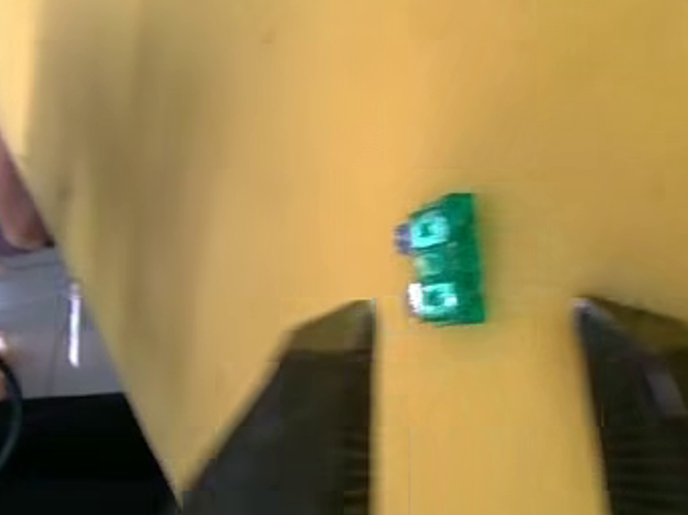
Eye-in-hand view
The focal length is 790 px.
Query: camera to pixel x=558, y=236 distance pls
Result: The image puts pixel x=558, y=236 at a depth of 4.0 inches.
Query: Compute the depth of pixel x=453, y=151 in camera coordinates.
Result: Pixel x=453, y=151 appears at a camera distance of 4.7 inches.
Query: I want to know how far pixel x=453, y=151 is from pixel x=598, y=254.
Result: In the real scene, pixel x=453, y=151 and pixel x=598, y=254 are separated by 1.2 inches, point to point.
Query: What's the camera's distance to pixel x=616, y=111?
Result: The camera's distance to pixel x=616, y=111 comes out to 3.6 inches.
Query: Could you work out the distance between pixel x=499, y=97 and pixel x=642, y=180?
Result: Pixel x=642, y=180 lies at a distance from pixel x=499, y=97 of about 1.1 inches.
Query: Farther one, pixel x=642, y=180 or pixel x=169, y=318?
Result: Comparing pixel x=169, y=318 and pixel x=642, y=180, the more distant object is pixel x=169, y=318.
